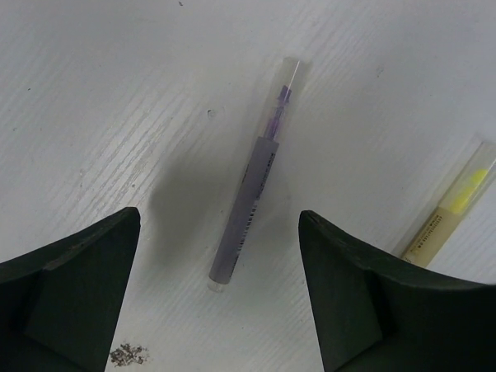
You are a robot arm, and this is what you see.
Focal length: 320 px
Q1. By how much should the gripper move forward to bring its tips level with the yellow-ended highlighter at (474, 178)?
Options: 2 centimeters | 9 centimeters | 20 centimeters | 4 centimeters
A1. 2 centimeters

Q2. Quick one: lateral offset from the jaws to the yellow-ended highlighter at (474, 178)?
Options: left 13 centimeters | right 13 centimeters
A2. right 13 centimeters

